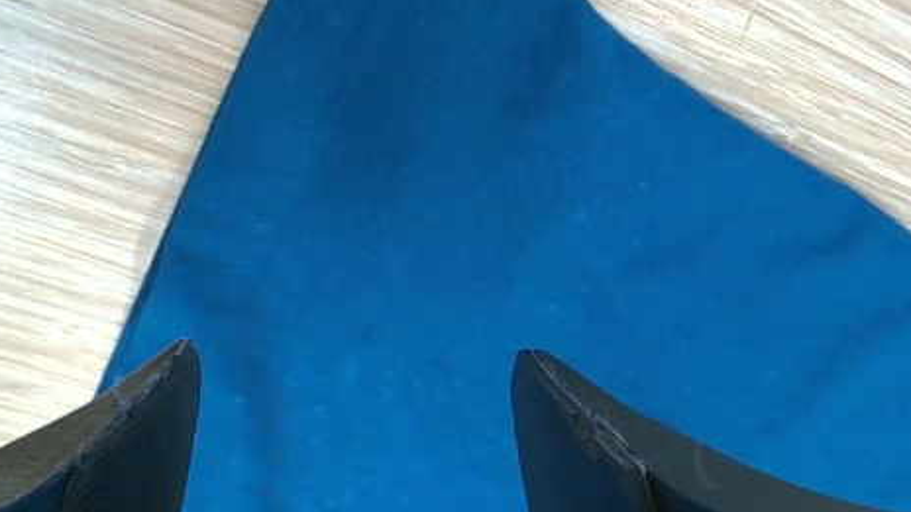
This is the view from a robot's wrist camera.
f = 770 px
Q1. distance left right from fingers to the navy cloth located at 448,177 in m?
A1. 0.022 meters to the right

Q2. What is the forward (approach-axis) distance from the jaw tips to the navy cloth located at 448,177 in m?
A2. about 0.061 meters

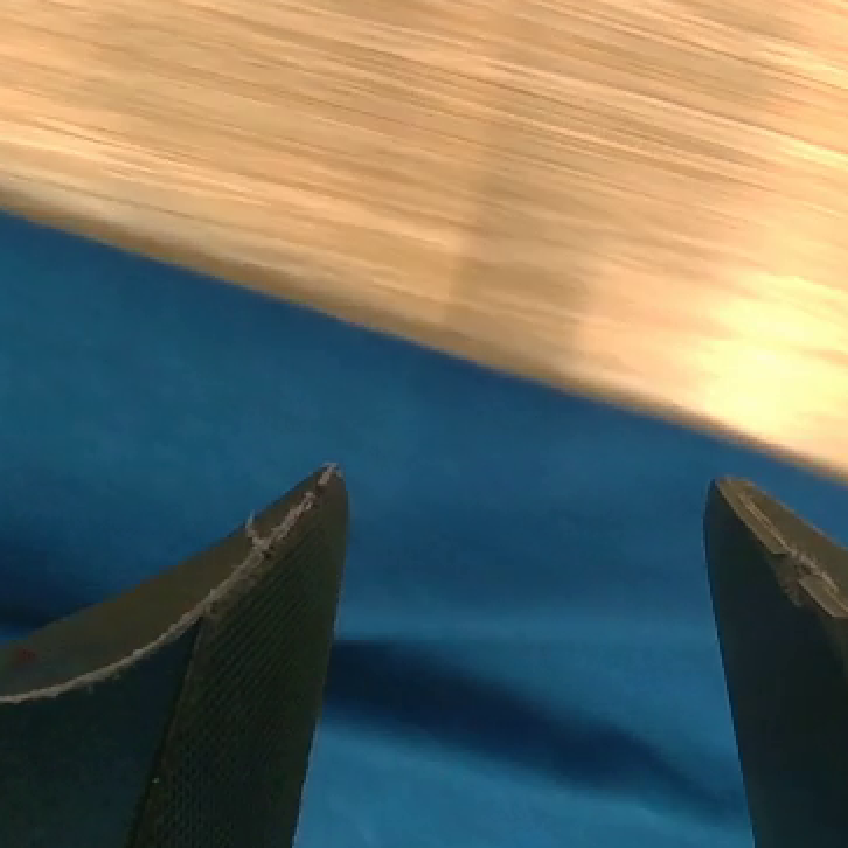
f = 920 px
Q3. distance left right from fingers to the navy cloth located at 45,412 in m?
A3. 0.097 meters to the left

Q4. What is the forward (approach-axis) distance from the jaw tips to the navy cloth located at 45,412 in m?
A4. about 0.031 meters

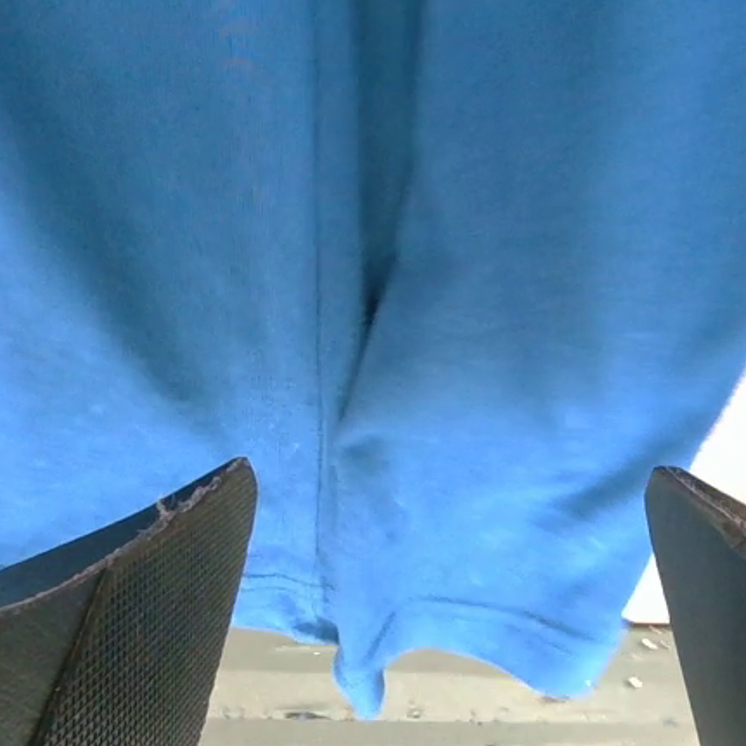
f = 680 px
Q5. distance left right from fingers to the navy cloth located at 440,250 in m?
A5. 0.003 meters to the left

Q6. What is the forward (approach-axis) distance from the jaw tips to the navy cloth located at 440,250 in m?
A6. about 0.041 meters

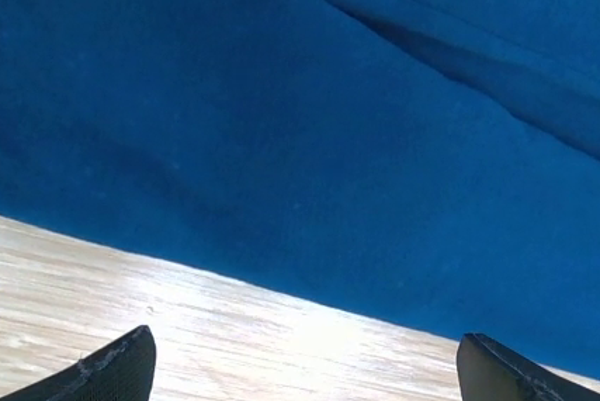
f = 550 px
Q7. distance left right from fingers to the navy cloth located at 403,128 in m?
A7. 0.033 meters to the right

Q8. What is the forward (approach-axis) distance from the jaw tips to the navy cloth located at 403,128 in m?
A8. about 0.083 meters

